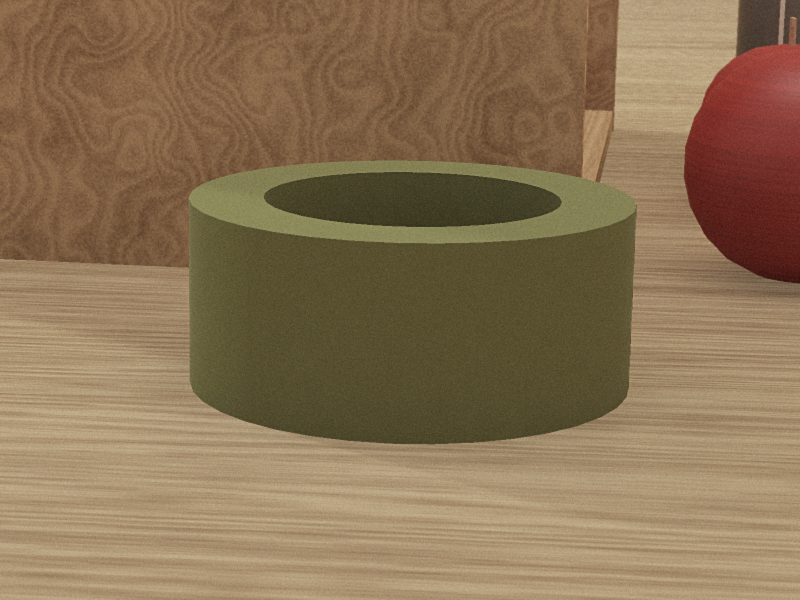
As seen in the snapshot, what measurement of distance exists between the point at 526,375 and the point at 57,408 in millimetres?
116

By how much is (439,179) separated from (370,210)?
2.1 centimetres

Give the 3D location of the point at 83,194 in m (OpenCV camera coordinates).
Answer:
(-0.101, -0.034, 0.667)

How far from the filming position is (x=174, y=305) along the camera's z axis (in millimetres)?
618

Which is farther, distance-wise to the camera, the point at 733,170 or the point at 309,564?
the point at 733,170

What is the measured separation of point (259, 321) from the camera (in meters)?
0.494

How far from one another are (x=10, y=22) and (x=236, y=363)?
204 mm

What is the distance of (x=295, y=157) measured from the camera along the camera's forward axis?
0.655 metres

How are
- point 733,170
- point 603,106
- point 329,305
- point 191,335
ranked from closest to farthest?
point 329,305, point 191,335, point 733,170, point 603,106

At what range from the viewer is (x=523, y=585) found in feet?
1.313

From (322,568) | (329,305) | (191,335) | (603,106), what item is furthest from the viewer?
(603,106)

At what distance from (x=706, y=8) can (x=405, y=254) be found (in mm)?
1140

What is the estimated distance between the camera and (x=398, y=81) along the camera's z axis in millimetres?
645

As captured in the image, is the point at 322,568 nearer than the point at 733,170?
Yes

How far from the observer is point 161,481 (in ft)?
1.502

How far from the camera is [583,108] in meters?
0.640

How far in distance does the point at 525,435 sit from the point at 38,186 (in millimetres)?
237

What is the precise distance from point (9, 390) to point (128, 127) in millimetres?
155

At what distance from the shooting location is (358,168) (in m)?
0.573

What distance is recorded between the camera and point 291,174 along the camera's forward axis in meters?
0.562

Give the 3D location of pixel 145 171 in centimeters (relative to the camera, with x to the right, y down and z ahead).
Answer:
(-8.1, -4.1, 66.3)

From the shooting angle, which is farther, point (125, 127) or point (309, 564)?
point (125, 127)

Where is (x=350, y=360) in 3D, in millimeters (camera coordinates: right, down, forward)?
(-12, 14, 485)
